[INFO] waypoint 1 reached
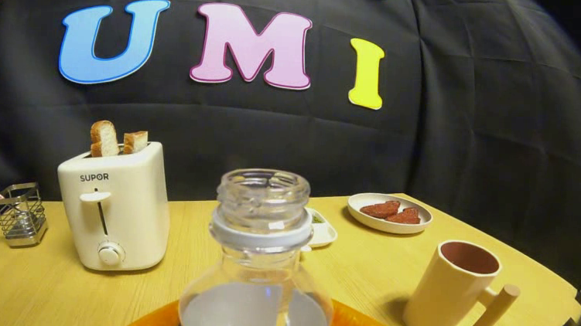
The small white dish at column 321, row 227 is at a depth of 43.3 cm.
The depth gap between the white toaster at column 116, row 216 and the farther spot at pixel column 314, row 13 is 48.6 cm.
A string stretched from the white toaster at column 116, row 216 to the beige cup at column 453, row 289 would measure 34.7 cm.
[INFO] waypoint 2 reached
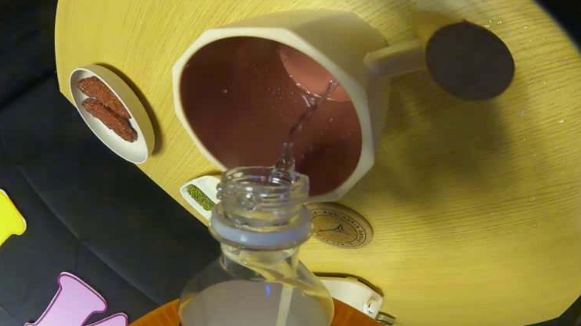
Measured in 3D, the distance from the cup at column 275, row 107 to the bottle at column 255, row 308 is 12.4 cm.
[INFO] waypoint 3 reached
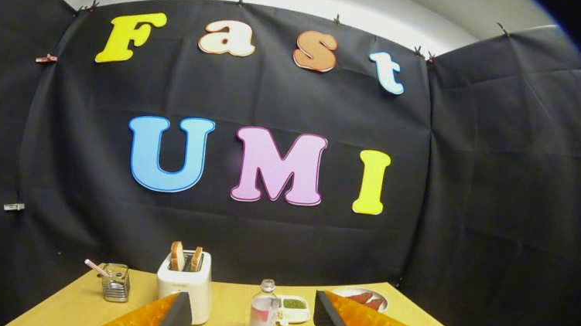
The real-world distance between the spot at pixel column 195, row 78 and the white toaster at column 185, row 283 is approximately 80.4 cm.
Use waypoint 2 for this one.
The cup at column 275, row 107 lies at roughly 15.1 cm from the camera.
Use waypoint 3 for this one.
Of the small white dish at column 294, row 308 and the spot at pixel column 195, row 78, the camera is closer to the small white dish at column 294, row 308.
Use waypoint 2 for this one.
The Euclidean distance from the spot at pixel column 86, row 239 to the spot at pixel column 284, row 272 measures 60.8 cm.
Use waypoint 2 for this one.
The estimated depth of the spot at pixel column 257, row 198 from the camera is 7.8 cm.
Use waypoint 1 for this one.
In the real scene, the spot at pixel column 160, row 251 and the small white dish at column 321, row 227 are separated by 27.4 cm, point to point.
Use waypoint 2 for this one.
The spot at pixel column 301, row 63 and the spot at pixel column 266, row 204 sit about 12.4 cm from each other.
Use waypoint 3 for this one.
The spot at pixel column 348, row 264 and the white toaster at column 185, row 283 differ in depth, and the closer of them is the white toaster at column 185, row 283.
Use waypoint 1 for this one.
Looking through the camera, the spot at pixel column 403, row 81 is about 93.2 cm away.
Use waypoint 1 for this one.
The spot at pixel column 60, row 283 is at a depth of 16.9 cm.
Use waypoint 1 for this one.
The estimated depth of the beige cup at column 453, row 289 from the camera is 16.2 cm.
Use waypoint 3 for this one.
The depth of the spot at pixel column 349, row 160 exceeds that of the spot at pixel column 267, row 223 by 13.7 cm.
